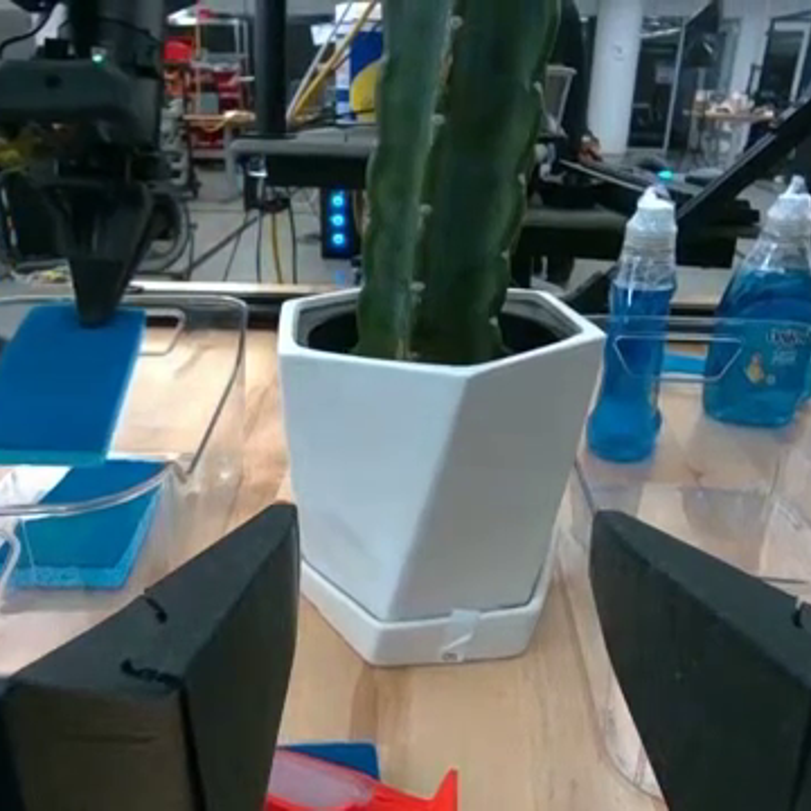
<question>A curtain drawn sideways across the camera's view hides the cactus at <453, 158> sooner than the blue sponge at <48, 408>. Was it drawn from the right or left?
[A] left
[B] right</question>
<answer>B</answer>
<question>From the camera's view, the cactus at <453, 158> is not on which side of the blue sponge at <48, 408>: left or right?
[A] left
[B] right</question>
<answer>A</answer>
